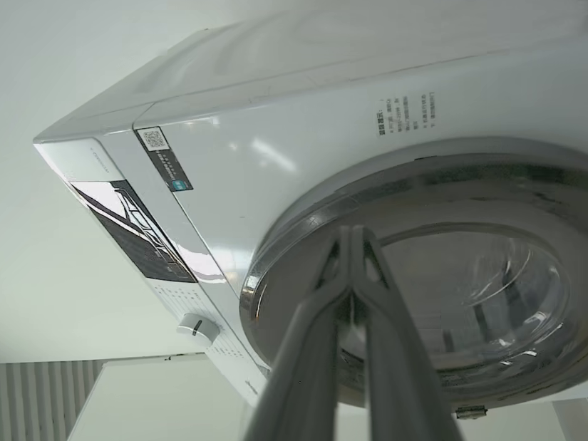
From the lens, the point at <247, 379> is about 60.8 centimetres away.
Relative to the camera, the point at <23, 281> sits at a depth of 141.9 centimetres.
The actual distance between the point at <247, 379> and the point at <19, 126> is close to 87.5 centimetres.
